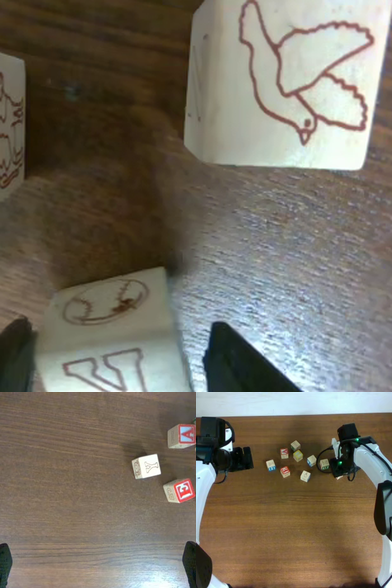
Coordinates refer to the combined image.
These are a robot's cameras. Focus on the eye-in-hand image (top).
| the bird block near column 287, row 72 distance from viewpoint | 2.9 inches |
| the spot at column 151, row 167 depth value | 4.2 inches |
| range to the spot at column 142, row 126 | 4.1 inches |
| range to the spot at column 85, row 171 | 4.1 inches |
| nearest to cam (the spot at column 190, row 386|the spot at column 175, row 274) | the spot at column 190, row 386 |
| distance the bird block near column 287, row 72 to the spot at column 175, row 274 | 2.4 inches |
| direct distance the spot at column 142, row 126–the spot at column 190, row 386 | 2.4 inches |
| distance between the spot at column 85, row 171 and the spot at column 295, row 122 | 2.1 inches |
